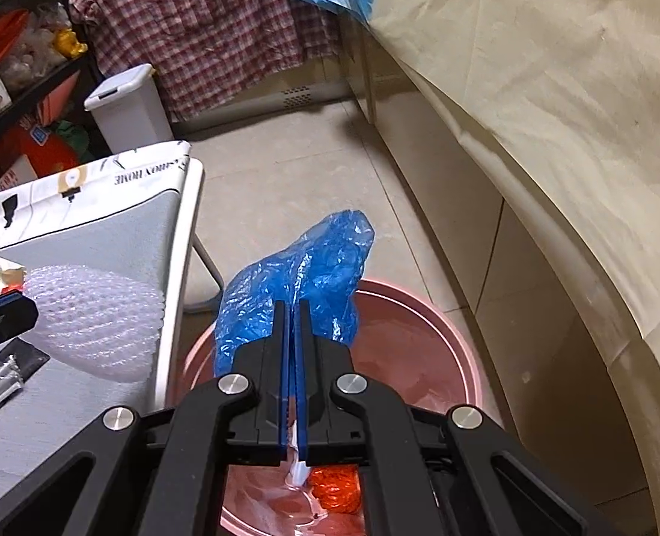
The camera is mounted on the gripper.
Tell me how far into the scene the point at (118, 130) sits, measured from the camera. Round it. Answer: 35 inches
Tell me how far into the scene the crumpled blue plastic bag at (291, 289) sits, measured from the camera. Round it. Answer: 5 inches
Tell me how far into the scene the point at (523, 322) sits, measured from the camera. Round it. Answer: 14 inches
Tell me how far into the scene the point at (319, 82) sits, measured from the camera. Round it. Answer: 46 inches
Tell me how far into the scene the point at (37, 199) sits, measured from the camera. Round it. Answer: 18 inches
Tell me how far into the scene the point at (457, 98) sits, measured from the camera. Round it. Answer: 9 inches
